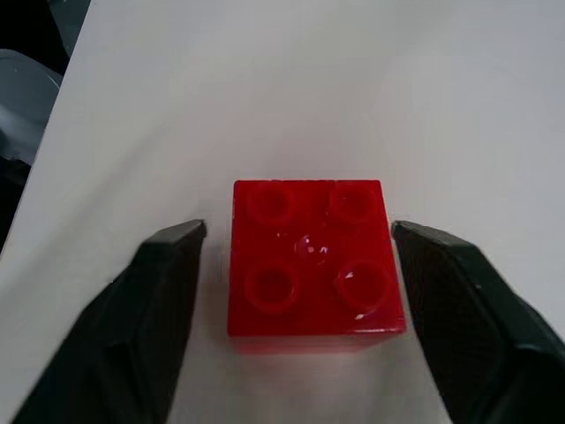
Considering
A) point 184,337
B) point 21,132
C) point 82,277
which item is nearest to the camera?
point 184,337

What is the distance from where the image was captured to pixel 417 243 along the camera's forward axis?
0.086m

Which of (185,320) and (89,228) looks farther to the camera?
(89,228)

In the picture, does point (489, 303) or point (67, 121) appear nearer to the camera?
point (489, 303)

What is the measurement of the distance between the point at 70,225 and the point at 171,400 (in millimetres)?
71

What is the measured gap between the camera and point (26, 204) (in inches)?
4.57

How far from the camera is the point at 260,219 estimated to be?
0.082 meters

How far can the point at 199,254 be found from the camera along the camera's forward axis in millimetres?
93

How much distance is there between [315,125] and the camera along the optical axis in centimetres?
13.5

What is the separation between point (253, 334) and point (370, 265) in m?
0.029

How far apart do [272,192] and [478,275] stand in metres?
0.047

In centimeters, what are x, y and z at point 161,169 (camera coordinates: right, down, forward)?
(-4.2, -1.5, 12.4)

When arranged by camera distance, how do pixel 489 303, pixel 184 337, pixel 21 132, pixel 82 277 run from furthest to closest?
pixel 21 132 > pixel 82 277 > pixel 184 337 > pixel 489 303

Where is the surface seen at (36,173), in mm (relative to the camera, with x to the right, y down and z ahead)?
(-85, -14, 122)

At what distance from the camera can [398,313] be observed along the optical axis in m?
0.074

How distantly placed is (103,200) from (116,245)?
0.018 metres

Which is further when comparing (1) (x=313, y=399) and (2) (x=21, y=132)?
(2) (x=21, y=132)

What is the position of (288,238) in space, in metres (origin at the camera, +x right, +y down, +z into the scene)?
(0.002, 0.006, 0.081)

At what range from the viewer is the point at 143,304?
0.061 meters

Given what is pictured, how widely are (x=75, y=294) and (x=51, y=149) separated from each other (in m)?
0.057

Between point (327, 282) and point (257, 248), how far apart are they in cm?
1.7

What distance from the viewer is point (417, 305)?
0.280 feet

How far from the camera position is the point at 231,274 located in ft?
0.253
